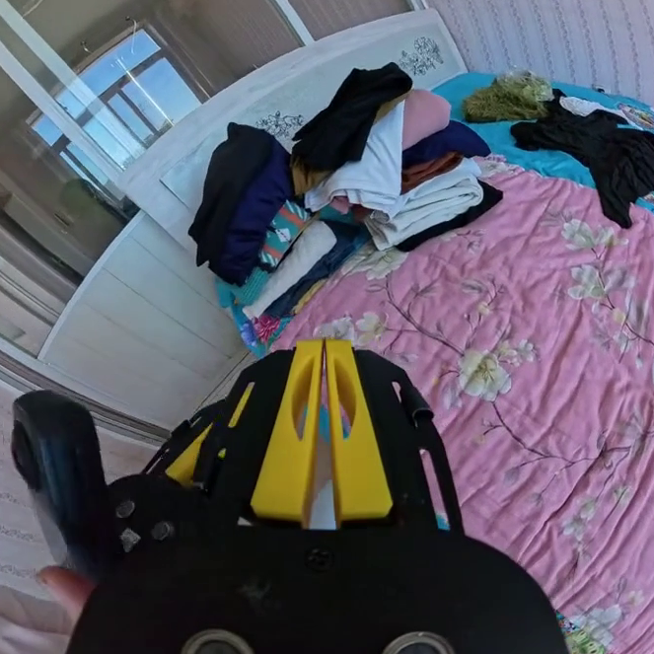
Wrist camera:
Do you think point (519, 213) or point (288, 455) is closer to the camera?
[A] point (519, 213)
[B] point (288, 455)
[B]
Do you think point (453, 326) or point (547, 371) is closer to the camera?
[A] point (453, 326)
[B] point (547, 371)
[B]
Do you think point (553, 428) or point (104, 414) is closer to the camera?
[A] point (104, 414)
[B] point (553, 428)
[B]
